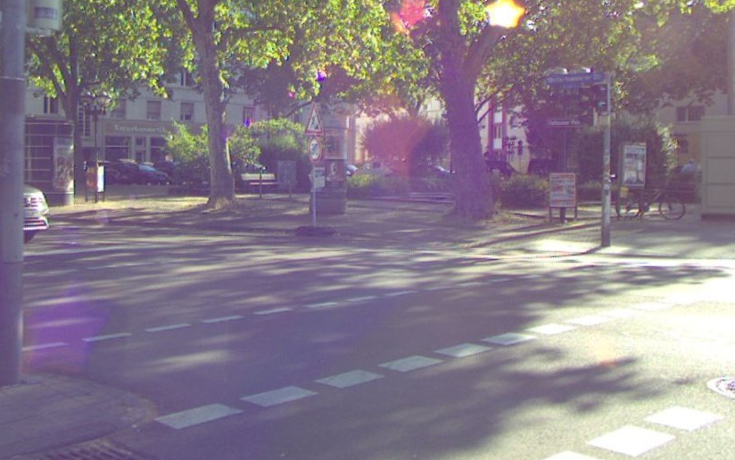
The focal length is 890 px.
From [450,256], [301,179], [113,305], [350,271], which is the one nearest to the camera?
[113,305]

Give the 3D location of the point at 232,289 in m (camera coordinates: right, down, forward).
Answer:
(-1.53, 0.67, 10.05)

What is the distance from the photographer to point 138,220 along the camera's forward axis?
2297cm

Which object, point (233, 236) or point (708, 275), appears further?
point (233, 236)

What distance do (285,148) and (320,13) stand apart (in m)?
10.2

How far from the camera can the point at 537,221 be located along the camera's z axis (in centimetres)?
2367

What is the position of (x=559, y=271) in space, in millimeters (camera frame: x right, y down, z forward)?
(2446, 496, 12693)

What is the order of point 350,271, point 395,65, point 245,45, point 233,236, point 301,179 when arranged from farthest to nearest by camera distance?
point 301,179
point 245,45
point 395,65
point 233,236
point 350,271

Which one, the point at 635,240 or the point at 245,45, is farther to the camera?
the point at 245,45

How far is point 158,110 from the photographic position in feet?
247

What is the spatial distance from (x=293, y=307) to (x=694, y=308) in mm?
3954

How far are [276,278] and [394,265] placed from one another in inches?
85.2

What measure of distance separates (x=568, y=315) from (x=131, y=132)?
2686 inches

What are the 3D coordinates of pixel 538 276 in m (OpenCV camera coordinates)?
(2.07, 0.55, 12.09)

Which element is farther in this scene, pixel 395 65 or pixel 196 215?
pixel 395 65

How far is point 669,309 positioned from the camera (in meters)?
9.56

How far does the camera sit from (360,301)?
31.3 ft

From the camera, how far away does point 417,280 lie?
1133cm

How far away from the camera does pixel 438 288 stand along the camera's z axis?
417 inches

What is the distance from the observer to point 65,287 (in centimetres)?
992

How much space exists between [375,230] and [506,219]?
197 inches

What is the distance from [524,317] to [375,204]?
20.3 m

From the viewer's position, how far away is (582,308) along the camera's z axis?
957 centimetres
